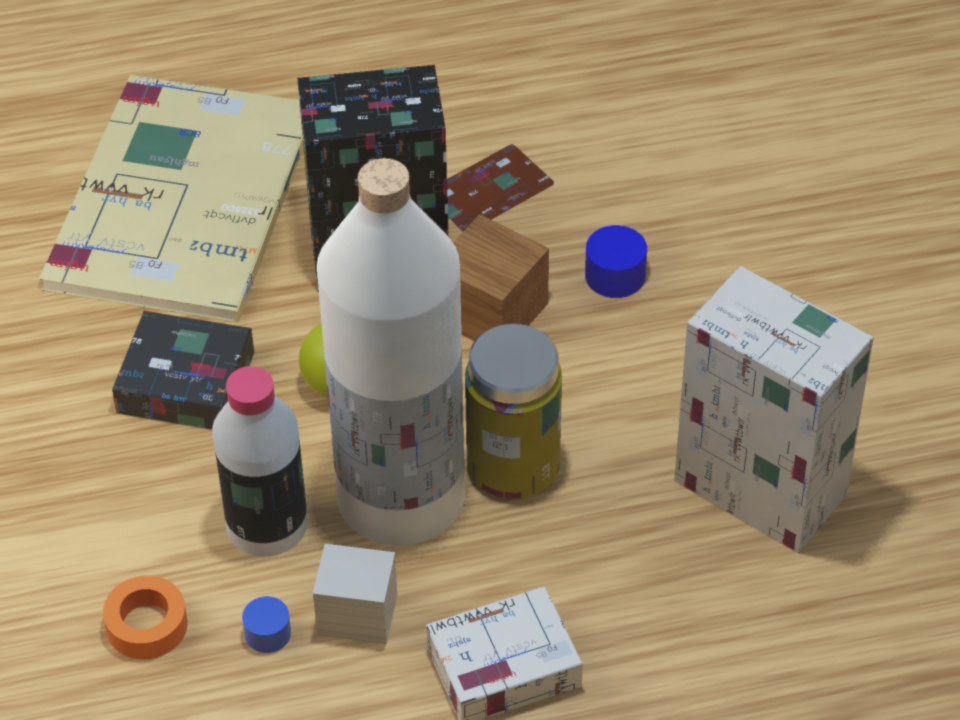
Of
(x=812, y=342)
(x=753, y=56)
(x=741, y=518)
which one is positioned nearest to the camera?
(x=812, y=342)

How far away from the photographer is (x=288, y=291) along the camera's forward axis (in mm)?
1853

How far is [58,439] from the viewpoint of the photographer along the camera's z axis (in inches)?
69.54

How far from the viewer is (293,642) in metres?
1.656

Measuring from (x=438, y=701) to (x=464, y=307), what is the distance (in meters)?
0.310

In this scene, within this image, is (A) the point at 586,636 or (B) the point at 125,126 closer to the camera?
(A) the point at 586,636

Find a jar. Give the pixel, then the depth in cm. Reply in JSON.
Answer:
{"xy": [513, 411], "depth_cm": 165.1}

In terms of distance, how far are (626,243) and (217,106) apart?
0.351 m

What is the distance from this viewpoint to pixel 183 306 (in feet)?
6.026

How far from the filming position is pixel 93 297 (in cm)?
185.0

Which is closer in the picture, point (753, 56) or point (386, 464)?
point (386, 464)

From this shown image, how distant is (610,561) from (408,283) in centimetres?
28.3

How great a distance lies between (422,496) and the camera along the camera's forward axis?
5.473ft

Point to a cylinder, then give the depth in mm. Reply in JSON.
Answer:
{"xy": [615, 261], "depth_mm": 1827}

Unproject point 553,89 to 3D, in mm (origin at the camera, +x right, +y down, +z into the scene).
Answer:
(58, -213, 1987)

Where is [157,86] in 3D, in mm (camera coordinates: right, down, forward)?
(-252, -214, 1975)

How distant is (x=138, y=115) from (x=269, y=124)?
0.102 m

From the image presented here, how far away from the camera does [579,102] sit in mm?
1978

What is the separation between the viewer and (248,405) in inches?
62.87
